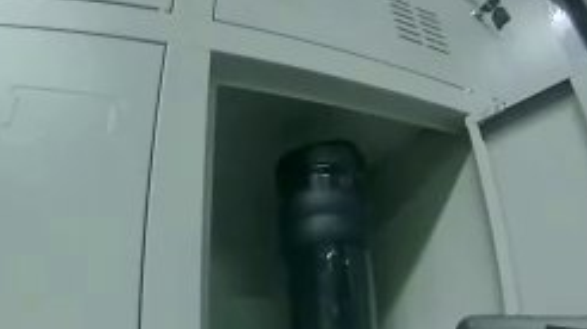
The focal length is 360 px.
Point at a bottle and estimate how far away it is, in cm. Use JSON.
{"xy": [328, 249], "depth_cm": 30.1}
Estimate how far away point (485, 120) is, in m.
0.311
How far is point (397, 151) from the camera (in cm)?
44.2
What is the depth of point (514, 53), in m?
0.411
